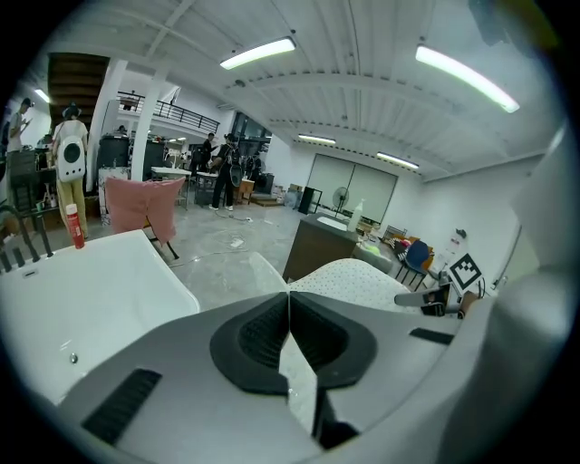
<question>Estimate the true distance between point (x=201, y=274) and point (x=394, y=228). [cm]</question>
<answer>Around 575 cm.</answer>
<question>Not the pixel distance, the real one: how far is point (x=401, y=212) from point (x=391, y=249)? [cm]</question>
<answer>Around 153 cm.</answer>
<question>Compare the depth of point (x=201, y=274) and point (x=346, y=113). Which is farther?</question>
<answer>Point (x=346, y=113).</answer>
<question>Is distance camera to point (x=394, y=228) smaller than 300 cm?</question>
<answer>No.</answer>
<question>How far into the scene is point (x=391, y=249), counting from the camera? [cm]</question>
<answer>Around 391 cm.</answer>
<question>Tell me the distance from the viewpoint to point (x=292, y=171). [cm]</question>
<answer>Around 562 cm.</answer>
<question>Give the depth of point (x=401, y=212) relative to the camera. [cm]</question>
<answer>Around 423 cm.</answer>
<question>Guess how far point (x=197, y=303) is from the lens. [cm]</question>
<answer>Around 37 cm.</answer>
